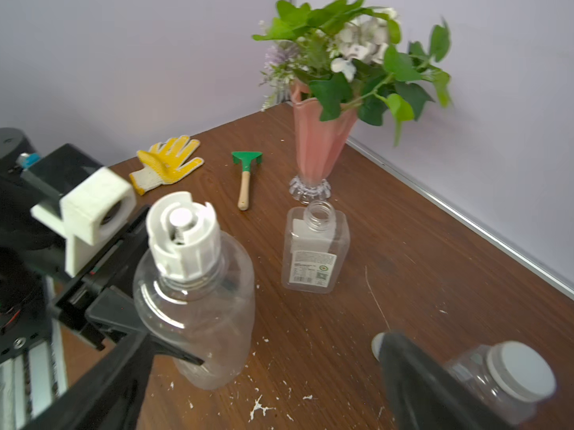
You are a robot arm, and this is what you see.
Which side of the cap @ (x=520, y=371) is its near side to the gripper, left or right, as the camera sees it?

left

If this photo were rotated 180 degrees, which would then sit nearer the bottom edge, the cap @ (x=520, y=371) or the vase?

the vase

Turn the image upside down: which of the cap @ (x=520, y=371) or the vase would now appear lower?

the vase

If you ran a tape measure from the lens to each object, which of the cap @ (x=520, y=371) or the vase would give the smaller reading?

the cap

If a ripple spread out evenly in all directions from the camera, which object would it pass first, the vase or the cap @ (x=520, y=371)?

the cap

